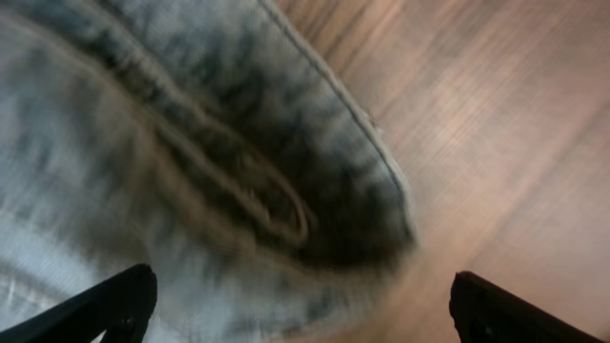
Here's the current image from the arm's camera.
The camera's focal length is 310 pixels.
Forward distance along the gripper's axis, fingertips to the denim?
2.6 inches
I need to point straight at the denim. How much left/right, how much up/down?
left 2.0 inches; up 0.4 inches
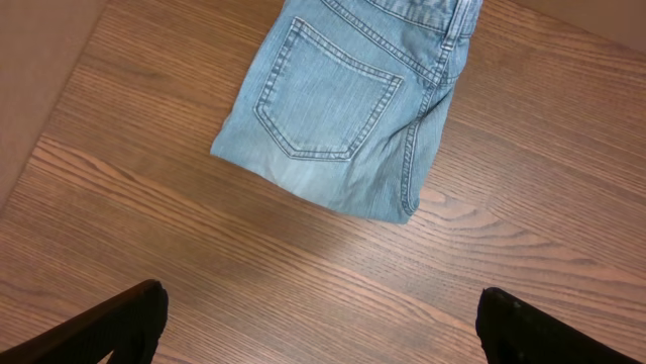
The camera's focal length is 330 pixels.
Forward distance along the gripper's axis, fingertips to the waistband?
11.9 inches
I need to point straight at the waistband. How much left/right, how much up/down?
right 4.3 inches; up 3.1 inches
